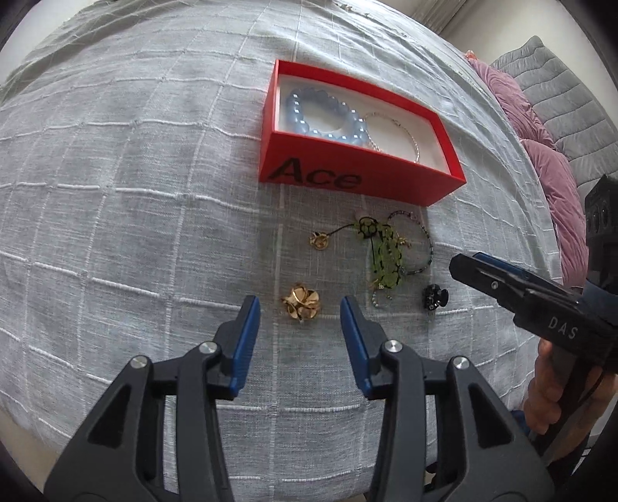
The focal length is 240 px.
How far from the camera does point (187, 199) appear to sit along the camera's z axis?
15.5 cm

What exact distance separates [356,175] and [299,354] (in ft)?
0.45

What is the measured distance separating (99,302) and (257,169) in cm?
15.7

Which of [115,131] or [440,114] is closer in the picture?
[115,131]

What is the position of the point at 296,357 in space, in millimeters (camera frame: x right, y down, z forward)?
(-2, 77, 148)

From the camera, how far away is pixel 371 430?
14.3 centimetres

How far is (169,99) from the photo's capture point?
0.571ft

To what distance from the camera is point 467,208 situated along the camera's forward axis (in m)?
0.26

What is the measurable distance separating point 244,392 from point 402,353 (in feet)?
0.36

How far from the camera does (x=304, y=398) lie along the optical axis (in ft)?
0.46

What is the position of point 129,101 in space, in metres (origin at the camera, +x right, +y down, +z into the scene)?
(-0.171, -0.143, 0.160)

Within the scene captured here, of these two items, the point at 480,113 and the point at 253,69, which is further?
the point at 480,113

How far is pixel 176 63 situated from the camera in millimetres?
190

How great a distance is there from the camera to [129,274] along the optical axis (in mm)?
130

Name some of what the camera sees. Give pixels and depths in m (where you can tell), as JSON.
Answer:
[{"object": "black clip", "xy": [434, 296], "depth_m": 0.185}, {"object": "red box", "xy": [340, 181], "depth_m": 0.182}, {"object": "grey quilted cushion", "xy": [571, 92]}, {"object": "blue bead bracelet", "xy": [320, 115]}, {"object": "gold flower ring", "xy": [300, 301]}, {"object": "silver chain bracelet", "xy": [398, 131]}]

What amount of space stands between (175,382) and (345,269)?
5.55 inches

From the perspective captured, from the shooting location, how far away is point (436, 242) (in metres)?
0.22

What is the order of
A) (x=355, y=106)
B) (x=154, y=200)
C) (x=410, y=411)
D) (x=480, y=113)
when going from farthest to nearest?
(x=480, y=113), (x=355, y=106), (x=154, y=200), (x=410, y=411)
